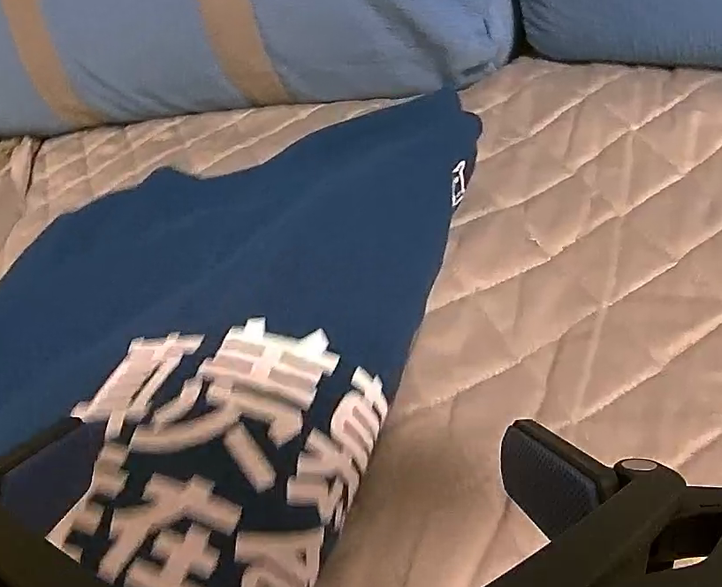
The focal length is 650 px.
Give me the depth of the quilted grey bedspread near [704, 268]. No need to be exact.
The camera sees the quilted grey bedspread near [704, 268] at a depth of 27 cm.

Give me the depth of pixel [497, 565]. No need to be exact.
The camera sees pixel [497, 565] at a depth of 21 cm.

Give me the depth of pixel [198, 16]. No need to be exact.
The camera sees pixel [198, 16] at a depth of 44 cm.

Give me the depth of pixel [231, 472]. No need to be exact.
The camera sees pixel [231, 472] at a depth of 19 cm.

